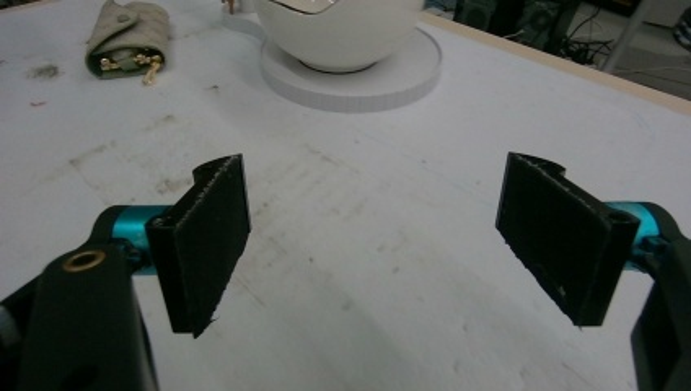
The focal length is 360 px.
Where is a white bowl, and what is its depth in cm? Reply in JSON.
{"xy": [339, 35], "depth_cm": 24.4}
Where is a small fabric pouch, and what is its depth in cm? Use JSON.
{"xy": [127, 41], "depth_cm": 30.0}
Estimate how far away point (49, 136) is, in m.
0.254
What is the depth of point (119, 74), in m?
0.314
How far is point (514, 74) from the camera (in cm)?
32.7
